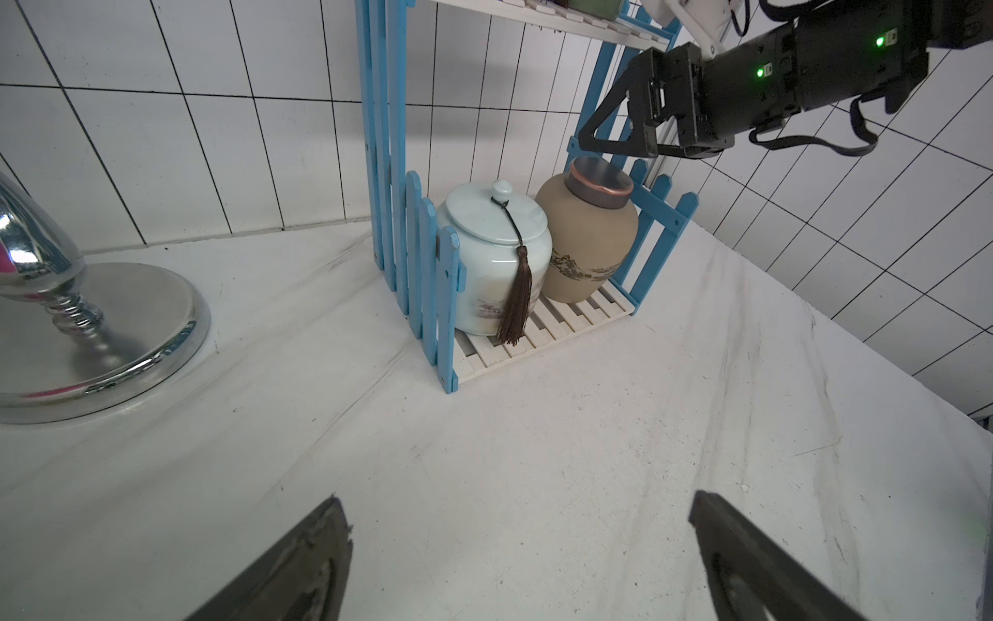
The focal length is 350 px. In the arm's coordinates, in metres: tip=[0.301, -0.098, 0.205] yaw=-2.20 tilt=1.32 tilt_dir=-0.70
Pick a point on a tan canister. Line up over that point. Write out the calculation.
Tan canister: pixel (589, 242)
Spot straight below the gripper: below the image
Offset right in the image ≈ 0.100 m
Offset up in the image ≈ 0.273 m
Image right, in the arm's axes = (cos(yaw), sin(yaw)) = (cos(-2.20), sin(-2.20)) = (-0.589, -0.808)
Image up, in the arm's axes = (-sin(yaw), cos(yaw)) = (0.808, -0.589)
Move = offset right × image right + offset up × image up = 0.100 × (-0.589, -0.808) + 0.273 × (0.808, -0.589) = (0.162, -0.242) m
New position = tip + move = (0.301, -0.098) + (0.162, -0.242) = (0.463, -0.340) m
Length of the move = √(0.162² + (-0.242)²) = 0.291 m
Lined up before the move (within 0.02 m)? 0.291 ≥ 0.02, so no
